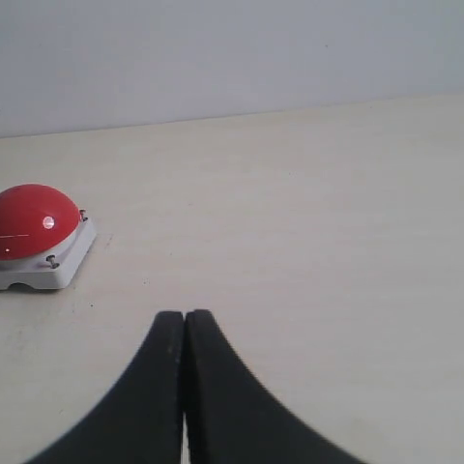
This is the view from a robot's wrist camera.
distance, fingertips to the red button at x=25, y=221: 12.4 in
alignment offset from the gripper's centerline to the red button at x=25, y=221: left by 5.1 in, then down by 2.9 in
